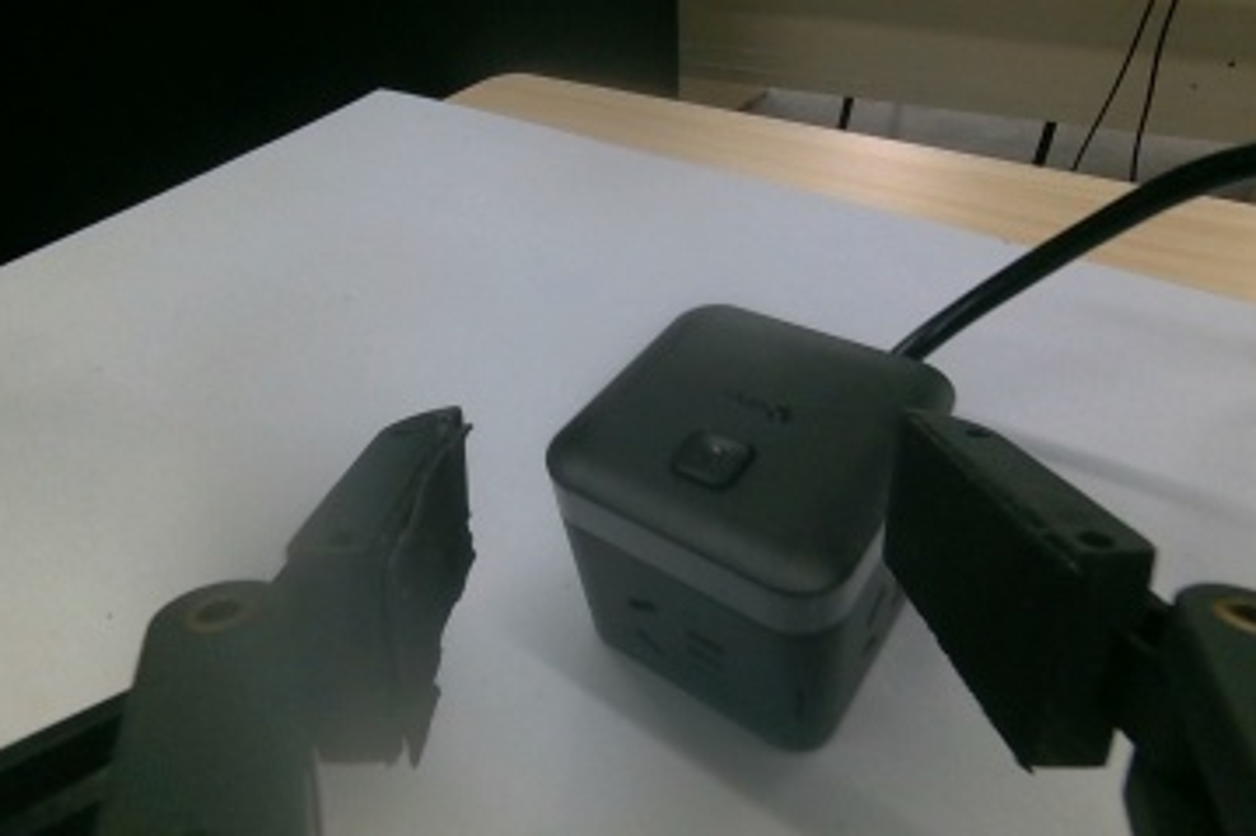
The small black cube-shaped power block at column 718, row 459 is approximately 2.3 inches in width.
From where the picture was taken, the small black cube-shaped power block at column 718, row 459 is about 5.1 inches away.
